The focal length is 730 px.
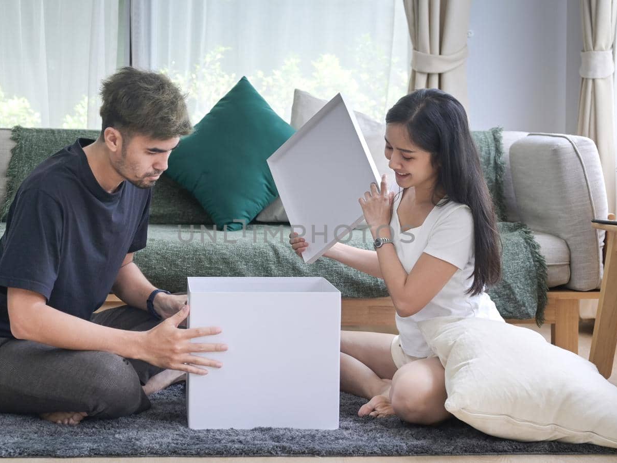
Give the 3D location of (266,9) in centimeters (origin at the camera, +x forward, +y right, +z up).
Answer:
(336, -20, 103)

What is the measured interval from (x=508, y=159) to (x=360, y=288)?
920mm

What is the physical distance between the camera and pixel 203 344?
1.50m

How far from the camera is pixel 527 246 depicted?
2.32 metres

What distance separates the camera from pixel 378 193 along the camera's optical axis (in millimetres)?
1664

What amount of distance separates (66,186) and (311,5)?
2154mm

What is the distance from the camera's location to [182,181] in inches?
104

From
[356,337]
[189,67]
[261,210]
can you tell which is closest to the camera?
[356,337]

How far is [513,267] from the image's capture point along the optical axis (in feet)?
7.44

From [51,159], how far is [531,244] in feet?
4.85

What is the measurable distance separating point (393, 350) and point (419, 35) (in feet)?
6.31

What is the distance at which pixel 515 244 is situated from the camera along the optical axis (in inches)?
91.4

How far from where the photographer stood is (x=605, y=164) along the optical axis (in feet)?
9.79

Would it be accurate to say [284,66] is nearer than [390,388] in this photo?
No

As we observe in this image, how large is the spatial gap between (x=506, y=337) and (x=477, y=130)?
2.03 meters

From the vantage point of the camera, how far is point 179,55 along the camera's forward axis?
11.0 feet

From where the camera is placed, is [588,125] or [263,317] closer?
[263,317]

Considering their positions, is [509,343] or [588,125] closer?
[509,343]

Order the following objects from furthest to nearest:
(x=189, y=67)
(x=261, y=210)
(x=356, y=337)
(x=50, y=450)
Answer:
(x=189, y=67) → (x=261, y=210) → (x=356, y=337) → (x=50, y=450)

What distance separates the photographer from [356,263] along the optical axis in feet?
6.38

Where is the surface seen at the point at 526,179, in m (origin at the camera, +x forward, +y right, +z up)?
(2.56, 0.76, 0.18)

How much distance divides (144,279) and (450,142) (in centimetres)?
87

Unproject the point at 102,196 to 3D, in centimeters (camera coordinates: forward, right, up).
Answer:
(159, -45, 8)
